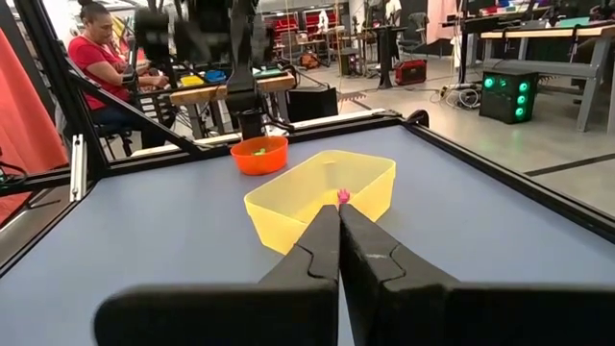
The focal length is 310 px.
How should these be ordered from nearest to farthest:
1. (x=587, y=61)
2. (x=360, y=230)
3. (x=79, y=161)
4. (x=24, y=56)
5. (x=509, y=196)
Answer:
(x=360, y=230) → (x=509, y=196) → (x=79, y=161) → (x=587, y=61) → (x=24, y=56)

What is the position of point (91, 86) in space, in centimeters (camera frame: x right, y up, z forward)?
(-45.1, 18.1, 65.1)

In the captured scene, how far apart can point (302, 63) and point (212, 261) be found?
212.46 inches

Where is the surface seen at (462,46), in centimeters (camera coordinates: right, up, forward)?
(187.2, 151.6, 371.9)

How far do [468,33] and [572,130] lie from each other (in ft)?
5.04

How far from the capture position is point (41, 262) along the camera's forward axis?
425 millimetres

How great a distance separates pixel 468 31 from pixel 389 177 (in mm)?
3900

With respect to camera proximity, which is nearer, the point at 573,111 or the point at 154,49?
the point at 154,49

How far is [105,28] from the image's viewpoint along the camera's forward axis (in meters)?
2.07

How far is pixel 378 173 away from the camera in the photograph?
455 millimetres

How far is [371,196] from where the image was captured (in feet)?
1.28

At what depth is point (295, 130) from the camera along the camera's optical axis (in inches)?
31.64

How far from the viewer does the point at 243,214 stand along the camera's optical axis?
1.567 feet

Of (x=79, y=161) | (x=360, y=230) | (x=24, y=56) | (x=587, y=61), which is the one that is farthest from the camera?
(x=24, y=56)

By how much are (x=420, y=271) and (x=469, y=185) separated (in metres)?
0.47

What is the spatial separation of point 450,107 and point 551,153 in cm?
163.1

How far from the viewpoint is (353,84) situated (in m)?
5.25

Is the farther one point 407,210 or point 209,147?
point 209,147

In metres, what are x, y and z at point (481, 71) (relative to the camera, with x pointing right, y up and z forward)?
(2.303, 1.333, 4.073)

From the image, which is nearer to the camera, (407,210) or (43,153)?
(407,210)

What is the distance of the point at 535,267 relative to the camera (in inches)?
12.25

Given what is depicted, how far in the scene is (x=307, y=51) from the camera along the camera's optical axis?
5.34 m

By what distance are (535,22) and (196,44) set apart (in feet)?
12.76
